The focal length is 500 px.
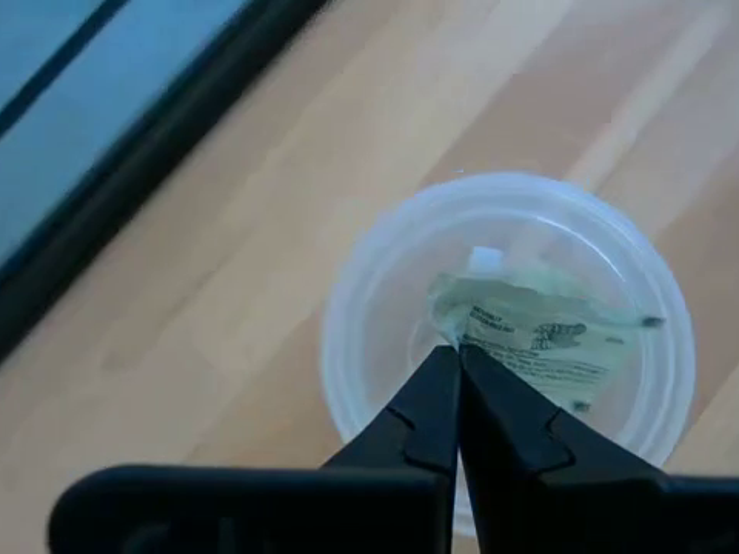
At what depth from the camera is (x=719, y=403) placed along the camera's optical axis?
0.175 meters

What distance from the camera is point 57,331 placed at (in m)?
0.230

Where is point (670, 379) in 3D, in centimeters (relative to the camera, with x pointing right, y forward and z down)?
(8.5, 13.5, 2.9)

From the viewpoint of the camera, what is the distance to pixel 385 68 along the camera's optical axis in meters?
0.233

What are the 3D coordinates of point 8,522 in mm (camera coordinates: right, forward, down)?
(-150, 212, 102)

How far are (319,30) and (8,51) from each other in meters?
0.791

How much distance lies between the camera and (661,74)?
0.209 metres

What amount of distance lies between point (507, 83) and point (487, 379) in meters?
0.176

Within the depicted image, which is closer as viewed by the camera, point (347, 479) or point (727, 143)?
point (347, 479)

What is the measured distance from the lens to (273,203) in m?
0.226

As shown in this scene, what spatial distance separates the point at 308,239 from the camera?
0.219 metres

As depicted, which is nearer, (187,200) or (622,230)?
(622,230)

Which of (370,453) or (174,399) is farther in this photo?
(174,399)

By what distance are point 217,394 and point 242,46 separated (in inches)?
6.13

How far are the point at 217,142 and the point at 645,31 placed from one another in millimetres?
201

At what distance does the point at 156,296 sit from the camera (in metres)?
0.225

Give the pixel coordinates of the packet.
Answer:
(544,333)

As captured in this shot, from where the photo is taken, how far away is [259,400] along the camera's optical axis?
0.677 feet
